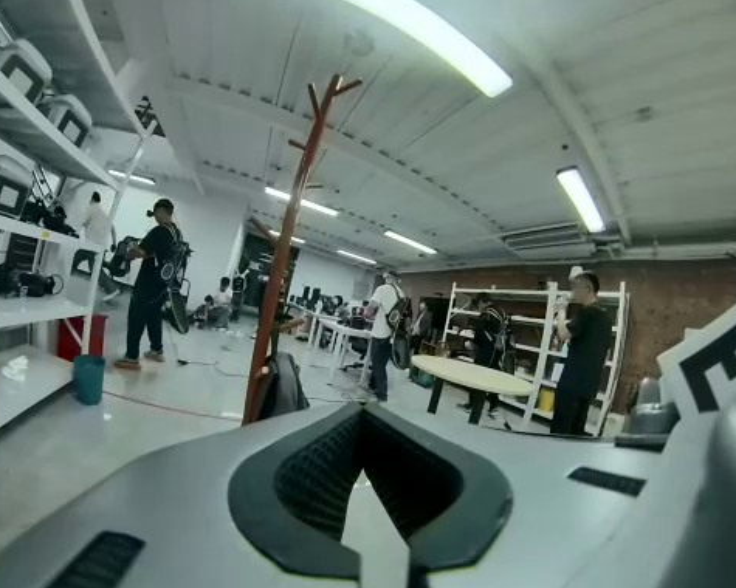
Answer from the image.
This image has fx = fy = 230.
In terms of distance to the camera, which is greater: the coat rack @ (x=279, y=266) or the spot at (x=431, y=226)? the spot at (x=431, y=226)
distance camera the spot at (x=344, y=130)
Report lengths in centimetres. roughly 221.7 cm
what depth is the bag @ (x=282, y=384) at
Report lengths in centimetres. roughly 42.8 cm
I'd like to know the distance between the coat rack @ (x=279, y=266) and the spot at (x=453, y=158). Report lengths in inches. roughly 101.5 in
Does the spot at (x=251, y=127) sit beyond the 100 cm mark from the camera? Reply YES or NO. YES
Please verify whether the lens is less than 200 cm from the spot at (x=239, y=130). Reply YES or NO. NO
